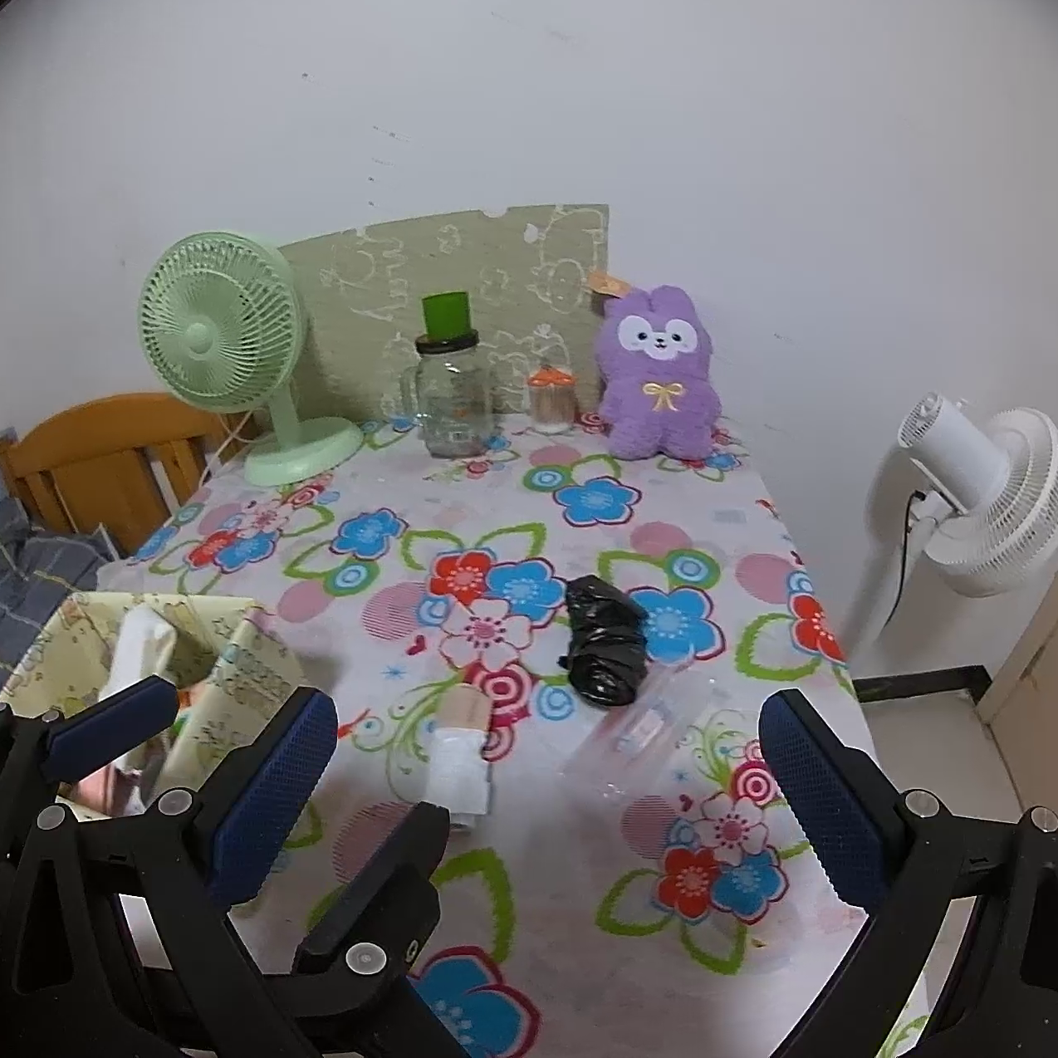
Under the convention that brightness falls off with distance from the lens in a depth image, which object shows up more brightly, the crumpled black bag roll @ [604, 643] or the white floor fan @ [982, 493]? Return JSON.
Answer:
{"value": "the crumpled black bag roll"}
Suppose the purple plush rabbit @ [658, 377] stays put and the green desk fan @ [227, 344] is blown away from it. Would the green desk fan @ [227, 344] drift to the right in the photo? Return JSON.
Answer:
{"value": "no"}
To carry the purple plush rabbit @ [658, 377] over to the green desk fan @ [227, 344], should the arm head toward the left side of the frame? Return JSON.
Answer:
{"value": "yes"}
Sweeping your gaze up the frame from its lower edge, which would you notice first, the crumpled black bag roll @ [604, 643] or the green desk fan @ [227, 344]? Return JSON.
Answer:
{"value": "the crumpled black bag roll"}
